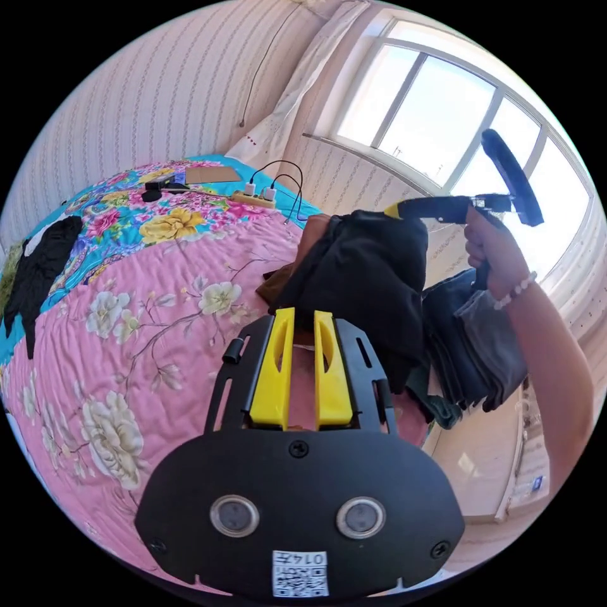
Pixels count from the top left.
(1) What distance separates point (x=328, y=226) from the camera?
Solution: About 13.1 in.
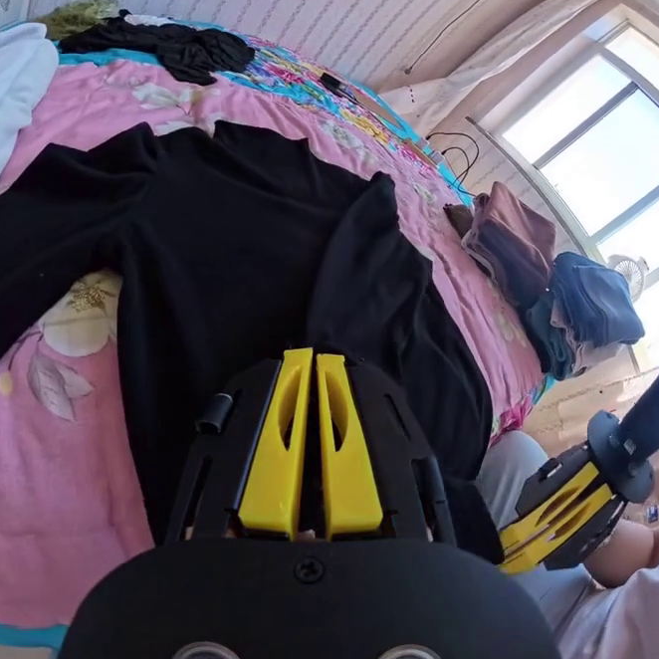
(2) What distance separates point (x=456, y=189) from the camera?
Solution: About 42.1 in.
